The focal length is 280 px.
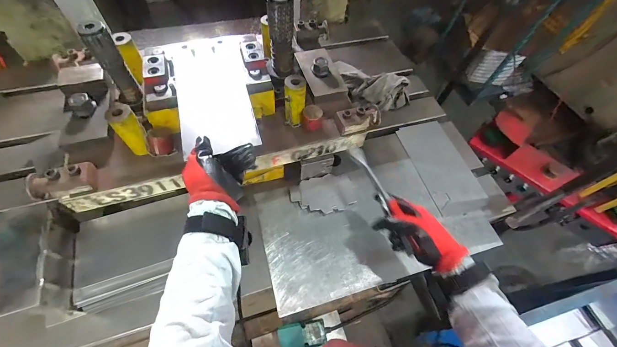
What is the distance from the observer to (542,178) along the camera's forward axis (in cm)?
99.0

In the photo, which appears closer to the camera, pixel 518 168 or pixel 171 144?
pixel 171 144

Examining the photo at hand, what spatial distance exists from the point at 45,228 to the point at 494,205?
90.5 cm

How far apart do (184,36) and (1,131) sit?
793 millimetres

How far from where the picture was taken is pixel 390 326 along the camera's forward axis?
1452mm

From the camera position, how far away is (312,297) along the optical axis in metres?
0.529

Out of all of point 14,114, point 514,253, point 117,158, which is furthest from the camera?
point 514,253

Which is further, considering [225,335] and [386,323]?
[386,323]

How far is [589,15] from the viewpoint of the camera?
164.2 cm

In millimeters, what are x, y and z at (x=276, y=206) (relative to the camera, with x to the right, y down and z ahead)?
(-71, 74, 618)

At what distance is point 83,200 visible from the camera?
1.604 ft

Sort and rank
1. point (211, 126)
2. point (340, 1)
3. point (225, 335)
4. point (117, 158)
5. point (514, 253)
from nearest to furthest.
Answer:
point (225, 335), point (211, 126), point (117, 158), point (340, 1), point (514, 253)

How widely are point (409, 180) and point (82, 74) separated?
2.447ft

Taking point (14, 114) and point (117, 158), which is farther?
point (14, 114)

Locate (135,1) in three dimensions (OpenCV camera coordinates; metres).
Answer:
(-0.938, -0.934, 1.498)

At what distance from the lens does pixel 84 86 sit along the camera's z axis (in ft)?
1.814

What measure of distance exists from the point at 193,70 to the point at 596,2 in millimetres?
2141

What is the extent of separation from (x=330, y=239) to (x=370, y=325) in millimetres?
947

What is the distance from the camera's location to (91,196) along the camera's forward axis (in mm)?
489

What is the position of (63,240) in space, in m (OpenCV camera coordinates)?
(-0.433, 0.118, 0.493)

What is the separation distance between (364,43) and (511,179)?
0.775m

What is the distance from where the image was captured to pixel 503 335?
0.353 metres

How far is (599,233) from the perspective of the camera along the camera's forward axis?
0.988 metres
